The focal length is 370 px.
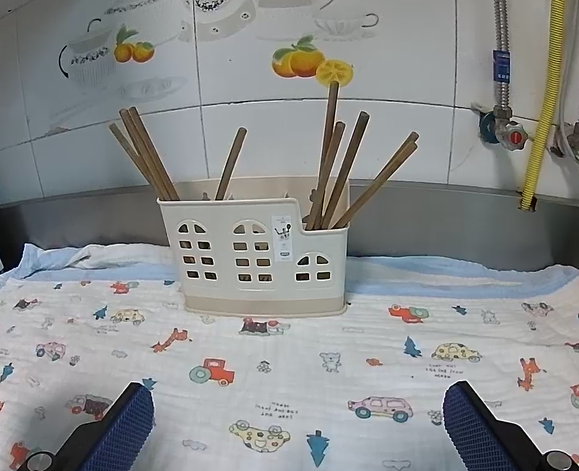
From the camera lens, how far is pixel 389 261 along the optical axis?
19.15 inches

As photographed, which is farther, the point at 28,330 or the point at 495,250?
the point at 495,250

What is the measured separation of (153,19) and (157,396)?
46.6 centimetres

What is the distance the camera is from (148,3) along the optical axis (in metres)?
0.403

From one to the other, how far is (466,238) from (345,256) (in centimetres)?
21.3

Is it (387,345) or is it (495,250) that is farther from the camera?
(495,250)

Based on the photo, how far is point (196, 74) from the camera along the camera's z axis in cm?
44.7

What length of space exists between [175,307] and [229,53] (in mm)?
333

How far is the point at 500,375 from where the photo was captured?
29.9 centimetres

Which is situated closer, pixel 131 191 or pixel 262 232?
pixel 262 232

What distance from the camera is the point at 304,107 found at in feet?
1.489

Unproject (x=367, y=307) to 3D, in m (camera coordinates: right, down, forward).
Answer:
(0.092, 0.084, 0.416)

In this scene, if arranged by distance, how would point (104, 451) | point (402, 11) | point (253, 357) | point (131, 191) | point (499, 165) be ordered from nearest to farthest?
point (104, 451), point (253, 357), point (402, 11), point (499, 165), point (131, 191)

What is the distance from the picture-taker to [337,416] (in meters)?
0.280

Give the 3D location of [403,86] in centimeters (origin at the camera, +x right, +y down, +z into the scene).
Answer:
(14.2, -19.3, 42.3)

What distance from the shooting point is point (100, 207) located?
519 millimetres

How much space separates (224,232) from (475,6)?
422mm

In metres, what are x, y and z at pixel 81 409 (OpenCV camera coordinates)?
(-0.206, 0.162, 0.285)

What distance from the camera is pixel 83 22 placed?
0.416 meters

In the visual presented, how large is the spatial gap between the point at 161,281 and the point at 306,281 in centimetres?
22.0

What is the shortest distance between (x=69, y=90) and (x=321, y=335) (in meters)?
0.516

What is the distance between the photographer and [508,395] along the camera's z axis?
0.903 ft

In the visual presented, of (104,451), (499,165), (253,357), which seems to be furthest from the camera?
(499,165)
